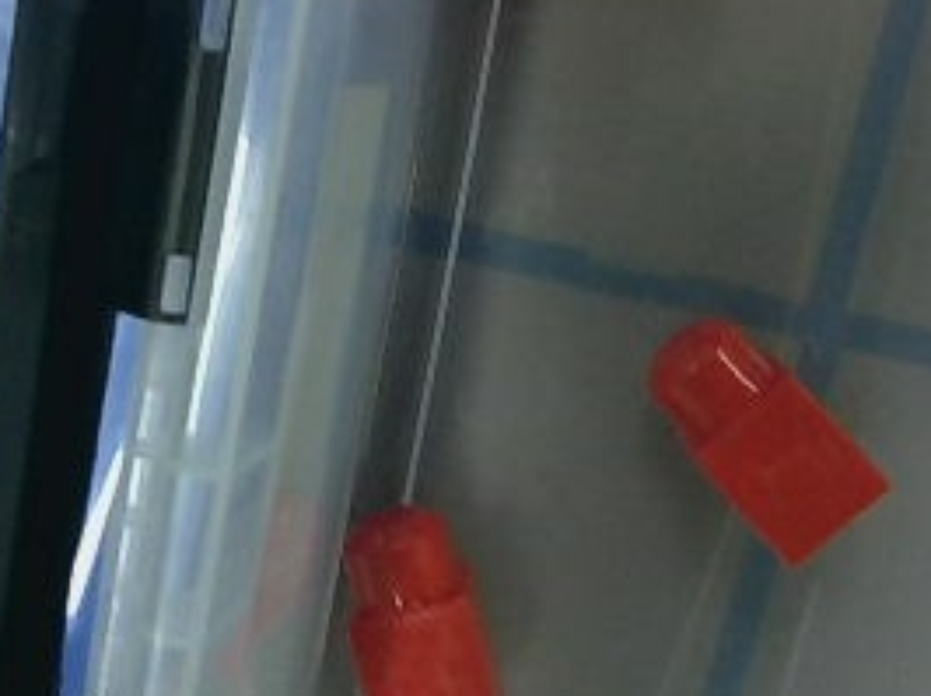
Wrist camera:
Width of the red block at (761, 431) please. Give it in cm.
about 3.0 cm

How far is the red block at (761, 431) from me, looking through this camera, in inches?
about 14.6 in

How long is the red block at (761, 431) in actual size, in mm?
about 58 mm

